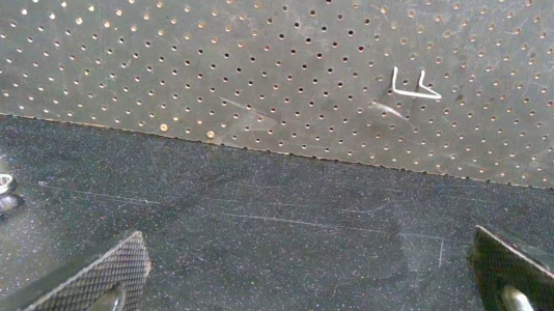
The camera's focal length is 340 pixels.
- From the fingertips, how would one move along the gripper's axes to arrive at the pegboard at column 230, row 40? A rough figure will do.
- 9 cm left, 0 cm up, 26 cm forward
